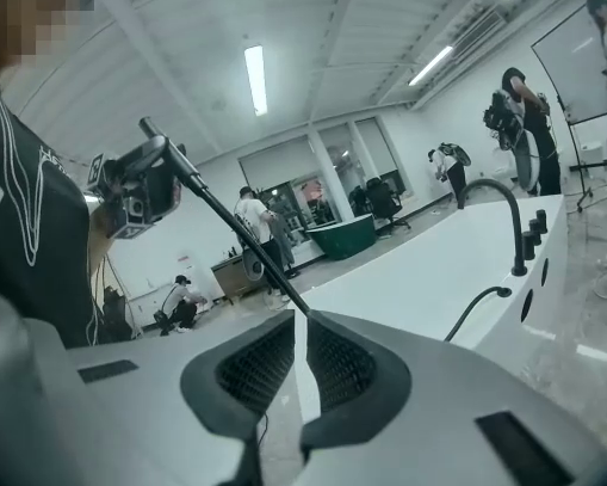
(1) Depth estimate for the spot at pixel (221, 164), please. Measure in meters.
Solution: Around 3.10 m.
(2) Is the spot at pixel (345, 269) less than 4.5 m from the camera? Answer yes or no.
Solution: yes
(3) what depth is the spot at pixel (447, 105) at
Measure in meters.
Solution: I'd say 2.70 m.
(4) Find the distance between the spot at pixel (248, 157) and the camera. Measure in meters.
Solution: It's 3.23 m away.
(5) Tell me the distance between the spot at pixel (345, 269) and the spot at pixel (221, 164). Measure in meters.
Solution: It comes to 2.96 m.
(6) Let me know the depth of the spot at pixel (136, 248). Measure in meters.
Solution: Depth: 2.87 m.
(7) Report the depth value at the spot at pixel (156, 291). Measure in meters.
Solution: That's 2.77 m.
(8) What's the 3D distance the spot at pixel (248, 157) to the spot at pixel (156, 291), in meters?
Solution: Close to 3.13 m.
